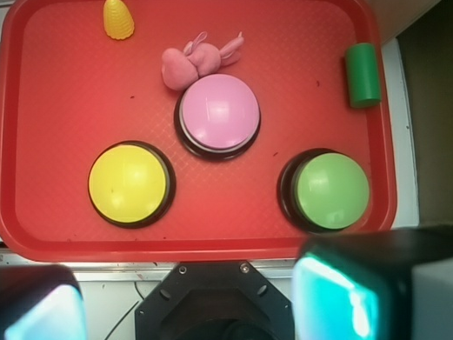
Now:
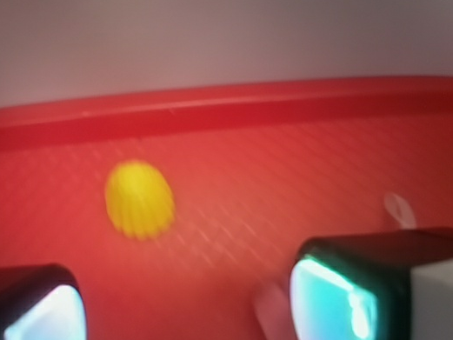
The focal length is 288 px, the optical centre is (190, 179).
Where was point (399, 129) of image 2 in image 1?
[262, 6]
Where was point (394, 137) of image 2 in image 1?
[258, 10]
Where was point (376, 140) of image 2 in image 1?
[247, 10]
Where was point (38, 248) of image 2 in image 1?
[71, 44]
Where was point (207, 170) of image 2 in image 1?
[153, 16]
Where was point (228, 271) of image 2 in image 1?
[155, 60]
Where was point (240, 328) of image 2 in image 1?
[157, 84]
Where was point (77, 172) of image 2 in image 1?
[91, 13]
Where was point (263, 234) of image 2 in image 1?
[175, 47]
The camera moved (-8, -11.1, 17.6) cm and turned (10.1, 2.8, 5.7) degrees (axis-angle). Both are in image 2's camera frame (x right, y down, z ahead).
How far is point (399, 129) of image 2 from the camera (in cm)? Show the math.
Same point in image 1: (262, 6)
Lens distortion: too large to triangulate
Depth by eye ≈ 16.8 cm
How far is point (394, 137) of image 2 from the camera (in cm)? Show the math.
Same point in image 1: (258, 10)
Lens distortion: too large to triangulate
Depth by eye ≈ 16.6 cm
